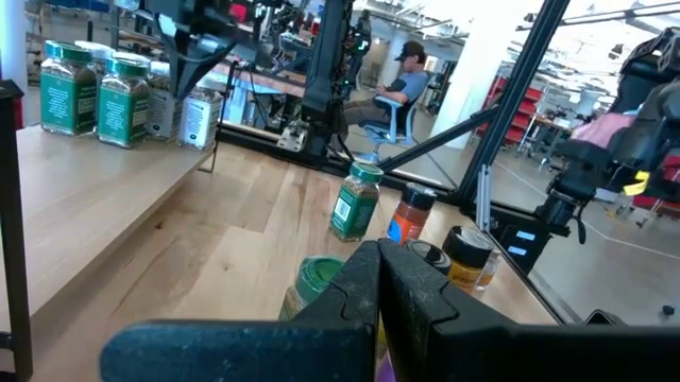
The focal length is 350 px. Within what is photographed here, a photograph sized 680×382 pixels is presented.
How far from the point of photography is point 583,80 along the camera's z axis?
13.822 feet

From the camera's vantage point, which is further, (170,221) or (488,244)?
(170,221)

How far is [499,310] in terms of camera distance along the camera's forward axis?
0.441 metres

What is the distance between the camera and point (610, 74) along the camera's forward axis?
4.028 metres

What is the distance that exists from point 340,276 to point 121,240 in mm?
292

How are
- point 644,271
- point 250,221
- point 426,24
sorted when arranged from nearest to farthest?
1. point 250,221
2. point 644,271
3. point 426,24

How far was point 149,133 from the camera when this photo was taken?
0.496 meters

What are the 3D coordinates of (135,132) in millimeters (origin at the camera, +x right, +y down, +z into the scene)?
(-276, -82, 455)

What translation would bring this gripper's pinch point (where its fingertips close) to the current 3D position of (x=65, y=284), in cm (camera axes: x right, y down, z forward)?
(-19.7, 4.3, 12.0)

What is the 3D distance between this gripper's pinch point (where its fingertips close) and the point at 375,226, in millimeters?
465

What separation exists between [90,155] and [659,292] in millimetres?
4096

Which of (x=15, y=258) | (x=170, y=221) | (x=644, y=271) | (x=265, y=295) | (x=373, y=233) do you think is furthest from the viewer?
(x=644, y=271)

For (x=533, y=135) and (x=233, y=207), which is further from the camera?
(x=533, y=135)

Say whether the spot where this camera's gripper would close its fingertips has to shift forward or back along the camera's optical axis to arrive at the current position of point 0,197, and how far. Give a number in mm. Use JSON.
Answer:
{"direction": "forward", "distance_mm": 45}

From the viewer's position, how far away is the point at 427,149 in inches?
30.76

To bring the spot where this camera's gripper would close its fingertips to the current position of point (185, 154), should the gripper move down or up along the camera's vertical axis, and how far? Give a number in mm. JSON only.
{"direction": "up", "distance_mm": 75}

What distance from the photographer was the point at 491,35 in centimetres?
374.5

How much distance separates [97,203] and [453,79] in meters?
4.173

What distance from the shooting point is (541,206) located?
88.5 cm

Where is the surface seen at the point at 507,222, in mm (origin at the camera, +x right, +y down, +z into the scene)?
(405, 71, 842)

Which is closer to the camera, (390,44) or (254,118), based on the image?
(254,118)

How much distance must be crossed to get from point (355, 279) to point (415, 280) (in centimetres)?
1.3

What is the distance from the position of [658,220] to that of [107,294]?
5529mm

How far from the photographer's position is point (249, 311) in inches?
12.46

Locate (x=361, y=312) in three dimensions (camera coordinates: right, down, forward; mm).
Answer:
(3, 21, 61)

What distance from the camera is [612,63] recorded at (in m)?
4.047

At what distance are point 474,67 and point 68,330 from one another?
14.014 ft
